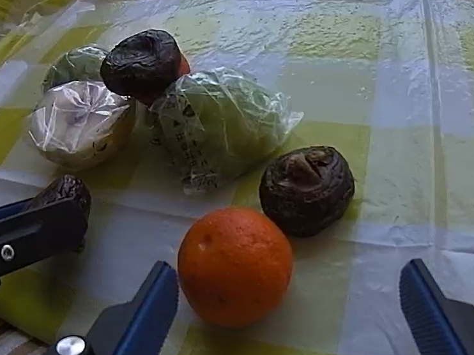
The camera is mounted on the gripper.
the fruit seen at (308, 188) depth: 14.9 centimeters.
the orange seen at (233, 256) span across: 3.8 centimeters.
the orange seen at (233, 256) camera range: 11.8 centimeters.
